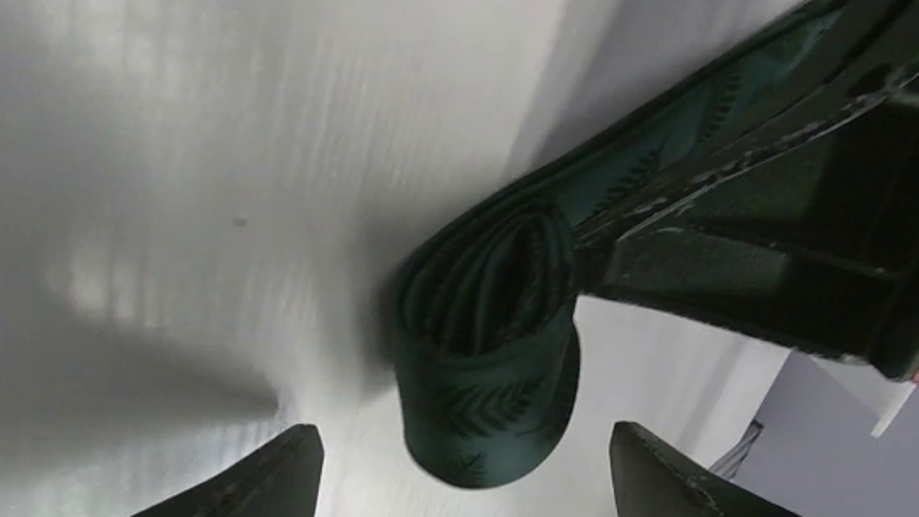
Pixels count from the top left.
The small coil near x=490, y=355 — depth in centimetres?
14.1 cm

How much lateral travel brings the tool tip in line with the small coil near x=490, y=355 in centimetres?
right 0.7 cm

